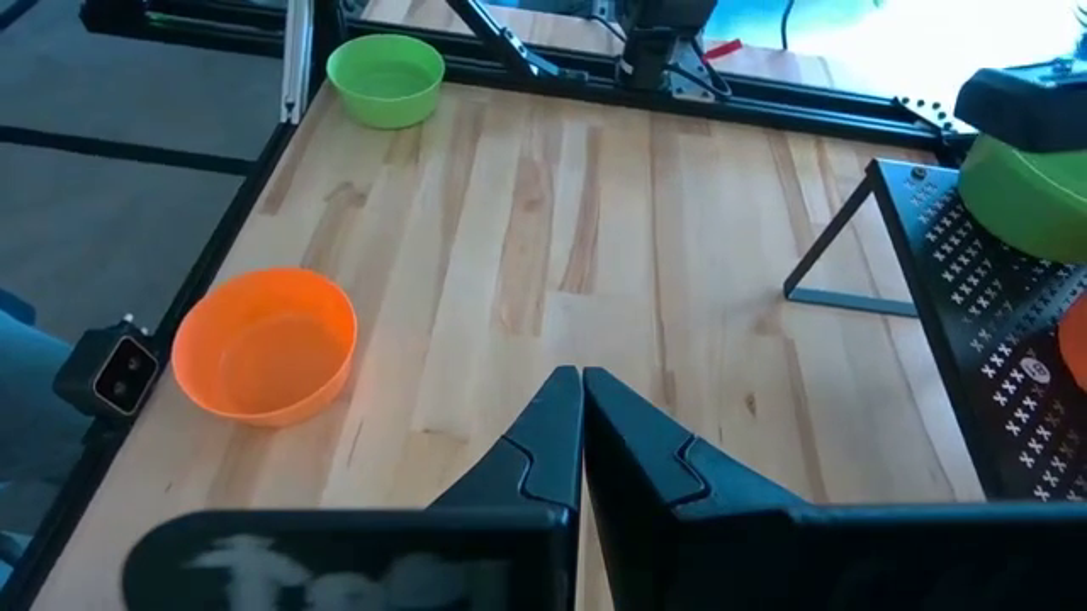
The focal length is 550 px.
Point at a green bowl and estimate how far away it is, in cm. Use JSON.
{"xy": [386, 68], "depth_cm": 62.3}
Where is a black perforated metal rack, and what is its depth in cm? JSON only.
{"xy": [994, 296], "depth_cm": 32.2}
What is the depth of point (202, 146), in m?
1.639
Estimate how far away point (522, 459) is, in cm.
6.9
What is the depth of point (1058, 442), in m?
0.270
